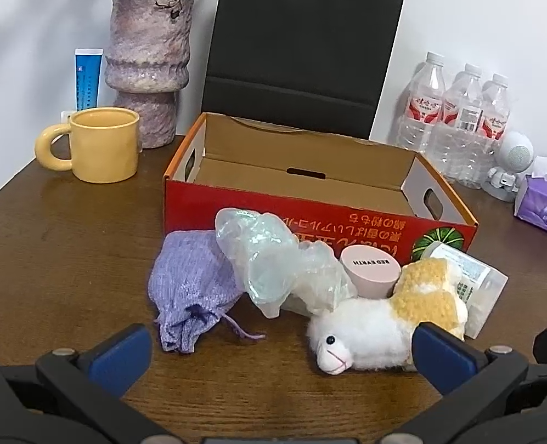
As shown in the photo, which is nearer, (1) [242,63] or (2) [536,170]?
(1) [242,63]

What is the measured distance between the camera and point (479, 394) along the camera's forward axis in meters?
0.073

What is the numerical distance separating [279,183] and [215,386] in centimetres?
35.6

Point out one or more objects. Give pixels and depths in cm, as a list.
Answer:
- desk (29, 274): 33.2 cm

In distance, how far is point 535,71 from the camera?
2.179 ft

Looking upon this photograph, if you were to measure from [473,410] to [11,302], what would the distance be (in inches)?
13.87

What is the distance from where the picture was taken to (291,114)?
588 millimetres

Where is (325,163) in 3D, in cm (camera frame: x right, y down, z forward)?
(7.9, -8.8, 61.4)

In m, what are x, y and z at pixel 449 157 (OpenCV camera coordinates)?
(0.334, -0.124, 0.723)

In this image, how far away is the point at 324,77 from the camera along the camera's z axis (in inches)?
22.14

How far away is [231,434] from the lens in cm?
24.0

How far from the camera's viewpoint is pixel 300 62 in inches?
21.73

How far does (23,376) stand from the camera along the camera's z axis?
0.083 m

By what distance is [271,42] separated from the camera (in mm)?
539

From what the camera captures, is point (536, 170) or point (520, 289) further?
point (536, 170)

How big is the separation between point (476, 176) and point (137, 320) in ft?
2.272

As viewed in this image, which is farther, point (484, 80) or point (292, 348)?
point (484, 80)

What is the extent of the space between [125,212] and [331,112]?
0.326 meters
